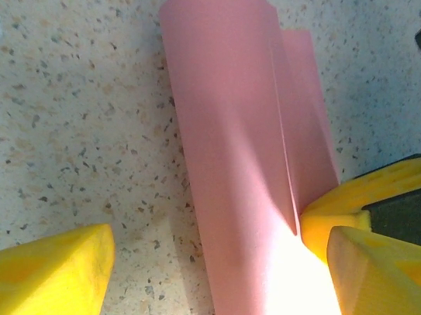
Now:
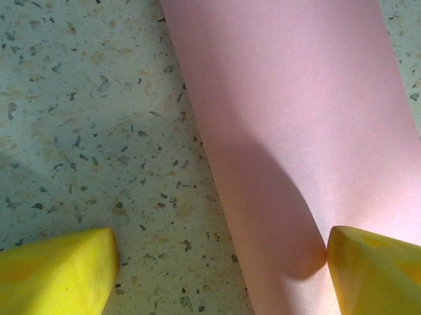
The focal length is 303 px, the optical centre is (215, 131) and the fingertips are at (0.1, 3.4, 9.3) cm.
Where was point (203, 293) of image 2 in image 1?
[164, 285]
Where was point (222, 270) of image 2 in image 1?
[181, 267]
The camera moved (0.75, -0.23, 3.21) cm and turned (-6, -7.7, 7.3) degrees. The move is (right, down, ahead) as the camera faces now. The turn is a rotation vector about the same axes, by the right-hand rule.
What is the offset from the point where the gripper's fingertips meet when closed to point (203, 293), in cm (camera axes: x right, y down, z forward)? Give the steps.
Match in image 1: (164, 285)
Lens distortion: small
Corrected for the turn = (164, 285) rotated by (6, 7.7, -7.3) degrees = (223, 248)
Shift in y = 248 − 293 = -45 px
Pixels from centre = 248 − 131 = 117 px
Depth = (focal length × move down − pixels from centre × move ahead) ÷ shift = (303 × (-0.23) − 117 × 3.21) ÷ (-45) = (-69.69 − 375.57) ÷ (-45) = -445.26 ÷ (-45) = 9.9 cm
Right of the camera = (x − centre x) × depth ÷ focal length = (203 − 215) × 9.9 ÷ 303 = -0.4 cm
Down from the camera = (y − centre y) × depth ÷ focal length = (293 − 131) × 9.9 ÷ 303 = 5.3 cm
Offset = (right, down, depth) − fingertips = (-0.4, 5.3, 9.9) − (0.1, 3.4, 9.3) = (-0.5, 1.9, 0.6) cm
Between the fingers? no
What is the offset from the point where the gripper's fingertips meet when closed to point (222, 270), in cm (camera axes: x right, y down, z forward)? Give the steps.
Match in image 1: (181, 267)
Lens distortion: small
Corrected for the turn = (181, 267) rotated by (6, 7.7, -7.3) degrees = (237, 231)
Shift in y = 231 − 270 = -39 px
Pixels from centre = 231 − 131 = 100 px
Depth = (focal length × move down − pixels from centre × move ahead) ÷ shift = (303 × (-0.23) − 100 × 3.21) ÷ (-39) = (-69.69 − 321) ÷ (-39) = -390.69 ÷ (-39) = 10.0 cm
Right of the camera = (x − centre x) × depth ÷ focal length = (222 − 215) × 10.0 ÷ 303 = 0.2 cm
Down from the camera = (y − centre y) × depth ÷ focal length = (270 − 131) × 10.0 ÷ 303 = 4.6 cm
Offset = (right, down, depth) − fingertips = (0.2, 4.6, 10.0) − (0.1, 3.4, 9.3) = (0.1, 1.2, 0.7) cm
Between the fingers? maybe
